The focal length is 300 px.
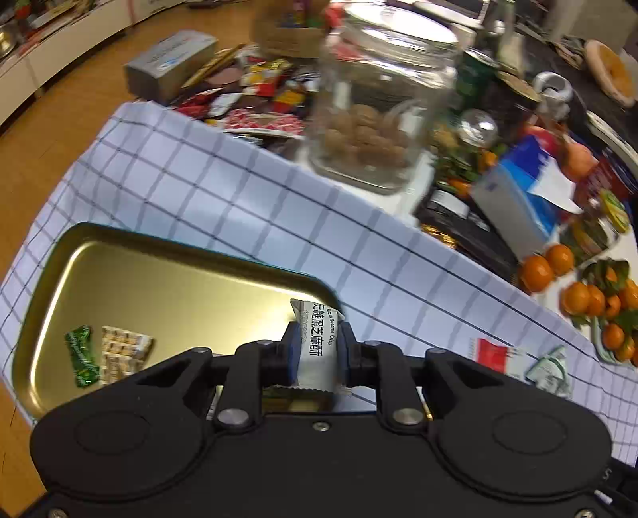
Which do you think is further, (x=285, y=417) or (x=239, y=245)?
(x=239, y=245)

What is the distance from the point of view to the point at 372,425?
2.27 inches

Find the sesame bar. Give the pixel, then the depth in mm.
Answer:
(319,342), 148 mm

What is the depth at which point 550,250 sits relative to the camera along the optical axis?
0.900 ft

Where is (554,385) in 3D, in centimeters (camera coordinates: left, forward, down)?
(-24.9, 22.4, 13.5)

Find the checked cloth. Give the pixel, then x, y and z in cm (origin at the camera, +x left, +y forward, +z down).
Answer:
[247, 207], at (6.9, 26.6, -4.8)

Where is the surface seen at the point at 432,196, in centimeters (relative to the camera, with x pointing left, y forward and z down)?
(-12.2, 30.8, -7.0)

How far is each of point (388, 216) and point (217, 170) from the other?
166 millimetres

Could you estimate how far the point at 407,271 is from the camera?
26.5cm

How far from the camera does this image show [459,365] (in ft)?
0.280

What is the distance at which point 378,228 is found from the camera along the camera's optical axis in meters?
0.258

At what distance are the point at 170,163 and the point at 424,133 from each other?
0.250m

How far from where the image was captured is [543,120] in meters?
0.412

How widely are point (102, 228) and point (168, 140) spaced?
0.374 ft

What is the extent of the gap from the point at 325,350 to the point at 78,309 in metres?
0.259

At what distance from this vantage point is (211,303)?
24.8 cm

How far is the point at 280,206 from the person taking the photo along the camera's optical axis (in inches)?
10.49

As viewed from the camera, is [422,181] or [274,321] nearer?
[274,321]

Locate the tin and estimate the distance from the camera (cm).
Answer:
(180, 286), 25.0 cm

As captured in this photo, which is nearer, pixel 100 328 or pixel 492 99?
pixel 100 328
